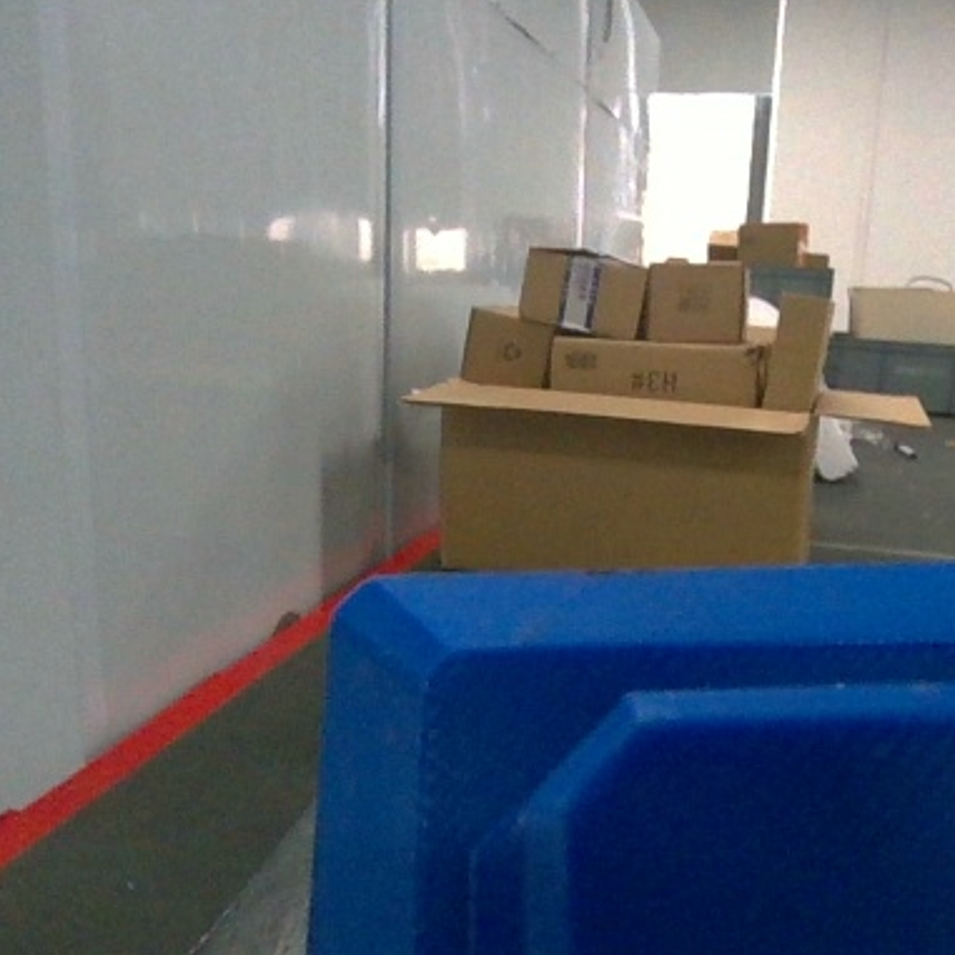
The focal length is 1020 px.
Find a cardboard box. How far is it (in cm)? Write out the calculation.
Position in the image: (695, 299)
Edge pixels: (647, 302), (745, 302)
Size in pixels = 745 - 647 = 98 px
Physical size ~ 12.5 cm
Depth = focal length * physical size / size in pixels = 1020 * 12.5 / 98 = 130.1 cm
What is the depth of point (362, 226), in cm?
126.0
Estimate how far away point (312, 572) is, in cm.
120.5
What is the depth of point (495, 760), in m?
0.068
